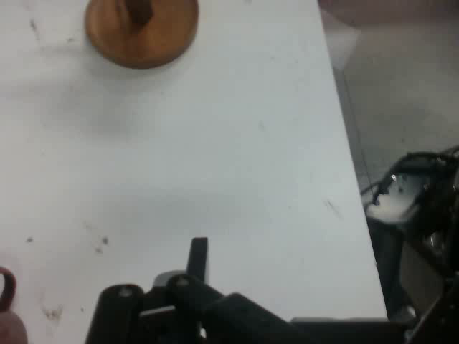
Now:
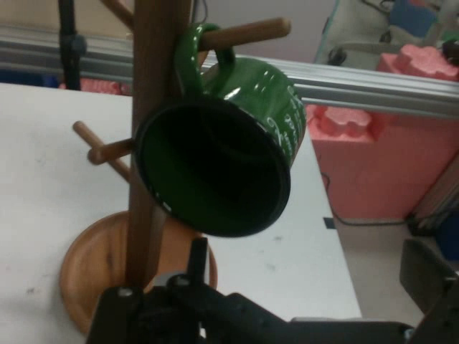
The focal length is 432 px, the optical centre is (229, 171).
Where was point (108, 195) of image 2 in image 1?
out of view
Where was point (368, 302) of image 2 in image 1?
[399, 73]
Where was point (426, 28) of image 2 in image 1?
out of view
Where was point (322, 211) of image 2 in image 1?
out of view
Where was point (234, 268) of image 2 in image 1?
[216, 11]
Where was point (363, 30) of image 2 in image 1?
out of view
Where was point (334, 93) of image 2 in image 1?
out of view
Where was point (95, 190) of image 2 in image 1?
out of view
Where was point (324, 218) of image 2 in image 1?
out of view
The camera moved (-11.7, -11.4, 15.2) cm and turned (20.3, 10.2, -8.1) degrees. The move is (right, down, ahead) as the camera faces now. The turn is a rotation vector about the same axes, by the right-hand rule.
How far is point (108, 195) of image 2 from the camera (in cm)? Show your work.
Match in image 1: out of view, so can't triangulate
Depth ≈ 51.3 cm
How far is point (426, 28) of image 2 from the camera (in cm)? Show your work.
Match in image 1: out of view, so can't triangulate
Depth ≈ 225.5 cm
